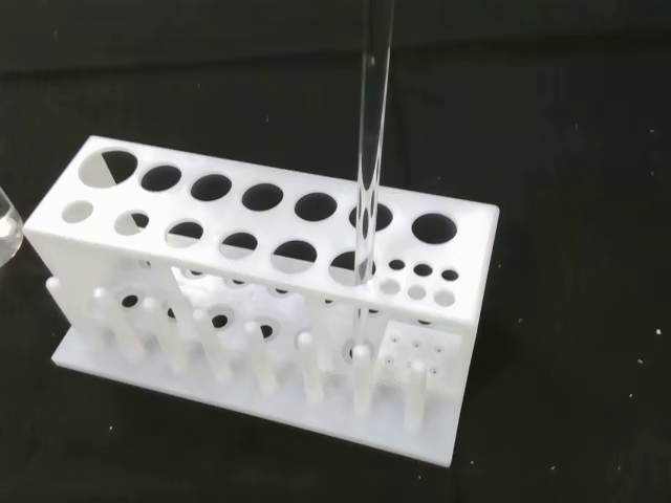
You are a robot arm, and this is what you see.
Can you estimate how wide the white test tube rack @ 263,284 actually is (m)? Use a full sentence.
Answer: Measured across, the white test tube rack @ 263,284 comes to 0.132 meters.
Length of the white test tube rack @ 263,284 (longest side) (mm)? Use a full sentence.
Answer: Lengthwise, the white test tube rack @ 263,284 comes in at around 227 millimeters.
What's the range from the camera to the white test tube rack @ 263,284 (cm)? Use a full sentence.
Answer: In camera coordinates, the white test tube rack @ 263,284 has a depth of 29.7 centimeters.
